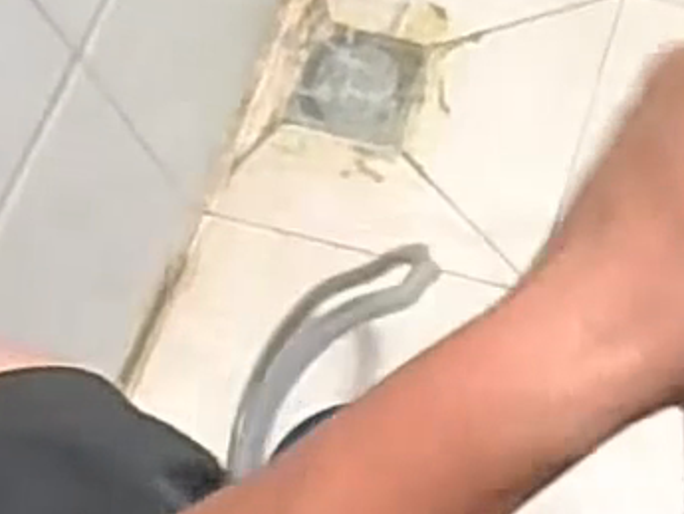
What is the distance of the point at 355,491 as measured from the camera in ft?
0.94

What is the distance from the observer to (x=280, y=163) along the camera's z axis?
3.460 ft

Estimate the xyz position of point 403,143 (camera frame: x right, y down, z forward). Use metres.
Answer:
(0.052, -0.094, 1.049)

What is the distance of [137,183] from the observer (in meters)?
0.92

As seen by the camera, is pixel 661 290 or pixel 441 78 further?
pixel 441 78

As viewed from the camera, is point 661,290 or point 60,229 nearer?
point 661,290

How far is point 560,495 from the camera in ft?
2.95

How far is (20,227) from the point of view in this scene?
0.82 metres

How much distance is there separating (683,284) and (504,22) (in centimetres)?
82.4

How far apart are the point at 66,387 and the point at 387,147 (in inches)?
24.34

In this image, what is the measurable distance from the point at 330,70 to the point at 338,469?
0.82 meters

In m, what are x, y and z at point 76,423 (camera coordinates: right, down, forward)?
(-0.088, 0.056, 0.458)

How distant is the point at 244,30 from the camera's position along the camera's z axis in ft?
3.54

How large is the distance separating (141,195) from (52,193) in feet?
0.31

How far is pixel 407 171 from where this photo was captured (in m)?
1.04

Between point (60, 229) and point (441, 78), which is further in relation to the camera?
point (441, 78)

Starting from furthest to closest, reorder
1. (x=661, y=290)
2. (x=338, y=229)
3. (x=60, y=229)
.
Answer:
(x=338, y=229) → (x=60, y=229) → (x=661, y=290)

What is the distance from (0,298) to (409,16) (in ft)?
1.45

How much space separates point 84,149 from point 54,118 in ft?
0.13

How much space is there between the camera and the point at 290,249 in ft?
3.37

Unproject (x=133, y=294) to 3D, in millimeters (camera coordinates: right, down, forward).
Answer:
(-144, 26, 951)

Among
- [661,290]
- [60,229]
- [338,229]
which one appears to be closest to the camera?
[661,290]

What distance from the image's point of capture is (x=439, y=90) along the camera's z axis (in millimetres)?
1064
